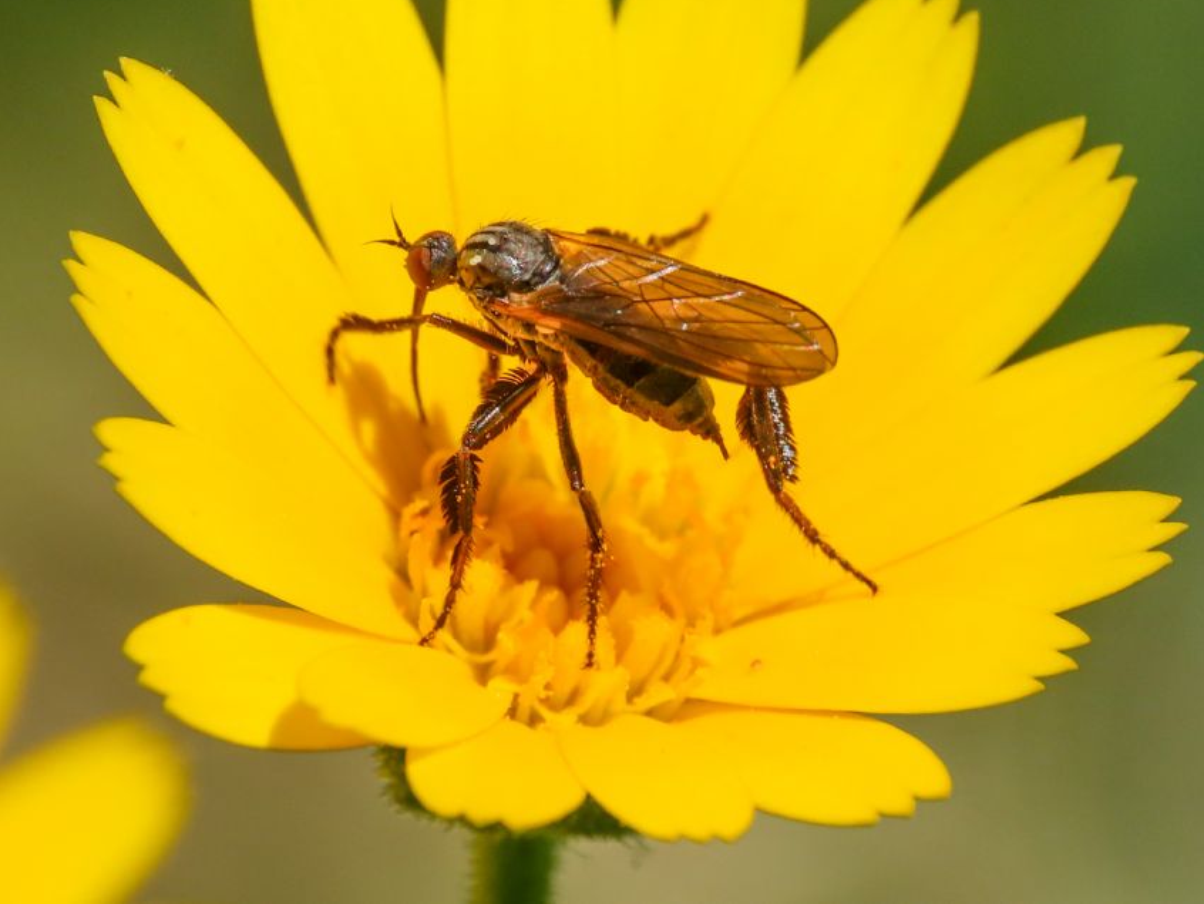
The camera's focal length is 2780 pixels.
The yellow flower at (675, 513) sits 5.7 cm from the camera.
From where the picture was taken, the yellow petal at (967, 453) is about 5.5 cm away.
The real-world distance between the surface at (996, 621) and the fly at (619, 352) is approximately 0.9 cm.
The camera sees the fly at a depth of 5.4 cm.
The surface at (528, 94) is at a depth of 5.9 cm.
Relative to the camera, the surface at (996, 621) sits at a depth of 5.0 cm.
